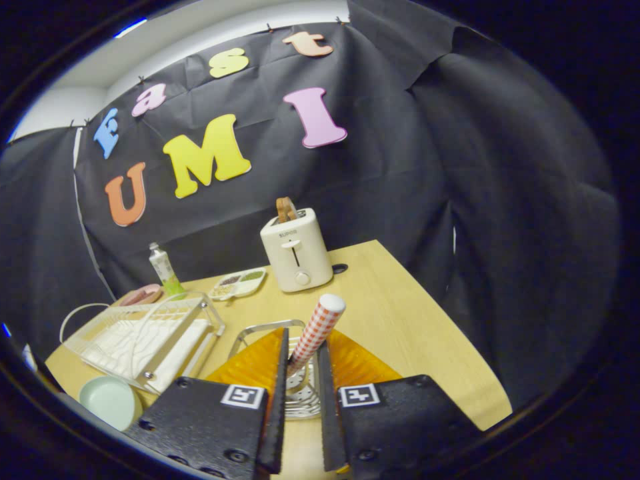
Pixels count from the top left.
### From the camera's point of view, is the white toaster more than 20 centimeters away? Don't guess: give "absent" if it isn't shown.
yes

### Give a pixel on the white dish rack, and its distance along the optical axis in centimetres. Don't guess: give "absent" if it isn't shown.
<146, 337>, 30.7 centimeters

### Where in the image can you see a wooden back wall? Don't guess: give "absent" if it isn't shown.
absent

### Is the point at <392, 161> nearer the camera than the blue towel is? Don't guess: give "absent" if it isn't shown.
absent

